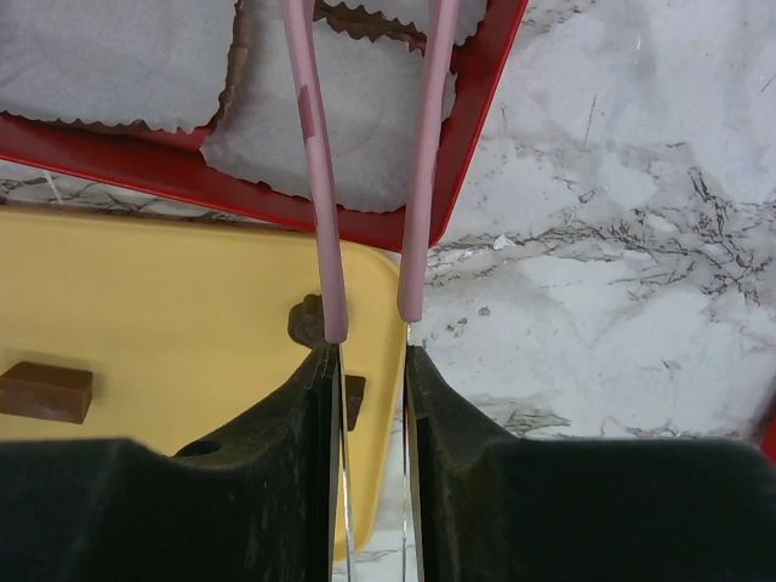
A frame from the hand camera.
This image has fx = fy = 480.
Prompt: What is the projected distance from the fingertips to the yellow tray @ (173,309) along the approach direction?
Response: About 5.6 centimeters along the axis.

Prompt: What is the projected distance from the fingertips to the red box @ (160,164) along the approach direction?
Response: About 5.7 centimeters along the axis.

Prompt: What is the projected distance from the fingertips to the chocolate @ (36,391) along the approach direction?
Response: About 2.4 centimeters along the axis.

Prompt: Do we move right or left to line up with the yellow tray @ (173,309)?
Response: left

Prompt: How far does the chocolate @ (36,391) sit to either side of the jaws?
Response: About 15.5 centimeters to the left, I think.

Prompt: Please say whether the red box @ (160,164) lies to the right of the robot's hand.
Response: no

